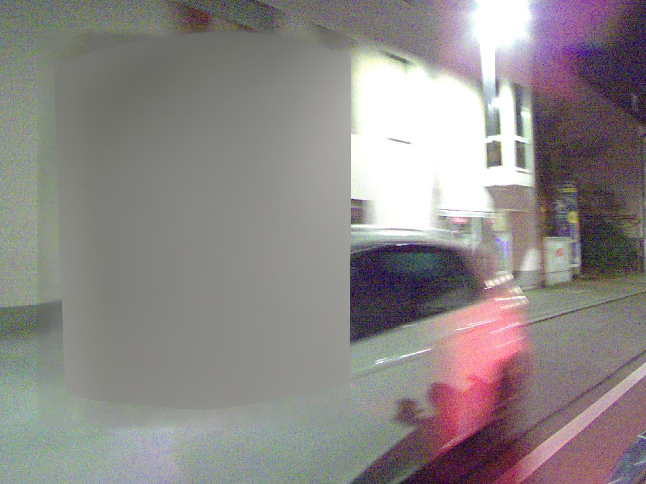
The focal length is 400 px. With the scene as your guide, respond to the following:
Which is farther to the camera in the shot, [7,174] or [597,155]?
[597,155]

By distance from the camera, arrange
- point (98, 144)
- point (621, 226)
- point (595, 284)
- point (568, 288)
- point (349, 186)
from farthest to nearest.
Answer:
1. point (621, 226)
2. point (595, 284)
3. point (568, 288)
4. point (349, 186)
5. point (98, 144)

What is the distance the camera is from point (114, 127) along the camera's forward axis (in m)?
5.57

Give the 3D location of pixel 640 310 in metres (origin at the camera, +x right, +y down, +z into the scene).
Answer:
(7.00, 1.46, 8.76)

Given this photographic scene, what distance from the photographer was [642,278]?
16.1 meters

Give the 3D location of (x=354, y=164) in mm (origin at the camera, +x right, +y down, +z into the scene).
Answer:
(654, -1537, 8209)

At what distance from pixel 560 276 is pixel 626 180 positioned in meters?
10.4

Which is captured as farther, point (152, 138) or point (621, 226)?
point (621, 226)

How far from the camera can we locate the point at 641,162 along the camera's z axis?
19703 millimetres

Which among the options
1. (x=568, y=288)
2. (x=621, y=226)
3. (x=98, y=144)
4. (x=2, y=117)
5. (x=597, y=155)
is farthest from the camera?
(x=597, y=155)

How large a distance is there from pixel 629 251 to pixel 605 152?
18.2 ft

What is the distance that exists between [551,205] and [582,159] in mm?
6837

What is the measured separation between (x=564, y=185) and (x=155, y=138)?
16347mm

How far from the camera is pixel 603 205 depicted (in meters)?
20.9

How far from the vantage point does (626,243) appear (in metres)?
18.0

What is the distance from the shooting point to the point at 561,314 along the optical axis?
27.5ft

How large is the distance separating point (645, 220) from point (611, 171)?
9.46 ft

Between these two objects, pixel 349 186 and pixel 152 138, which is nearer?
pixel 152 138

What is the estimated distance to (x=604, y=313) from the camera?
8.51m

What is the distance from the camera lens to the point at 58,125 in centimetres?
518

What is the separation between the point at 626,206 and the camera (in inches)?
796

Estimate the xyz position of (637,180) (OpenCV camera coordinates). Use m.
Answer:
(15.76, -2.99, 19.84)

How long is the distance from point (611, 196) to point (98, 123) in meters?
20.8
